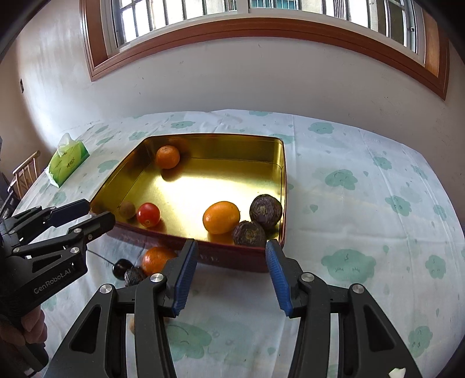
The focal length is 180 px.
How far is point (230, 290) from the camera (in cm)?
15.7
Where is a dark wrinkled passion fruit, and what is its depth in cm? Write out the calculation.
Pixel: (249, 234)
Endpoints: (232, 231), (265, 236)
Span in pixels = sqrt((265 - 232)^2 + (236 - 231)^2) = 33 px
Physical span: about 3.3 cm
Depth = focal length * physical span / span in pixels = 180 * 3.3 / 33 = 18.0 cm
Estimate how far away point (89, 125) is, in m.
0.80
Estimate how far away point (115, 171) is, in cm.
22.4
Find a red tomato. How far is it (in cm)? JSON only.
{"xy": [149, 215], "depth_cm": 19.6}
